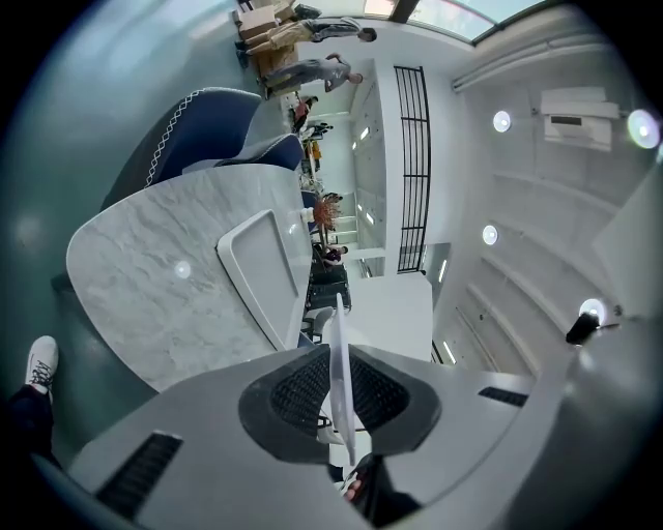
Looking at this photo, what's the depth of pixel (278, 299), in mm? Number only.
457
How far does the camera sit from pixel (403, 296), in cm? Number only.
376.3
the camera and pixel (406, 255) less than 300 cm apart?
No
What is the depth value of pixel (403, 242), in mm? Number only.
4269
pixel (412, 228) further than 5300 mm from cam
No
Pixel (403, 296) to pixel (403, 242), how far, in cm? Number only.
154.9
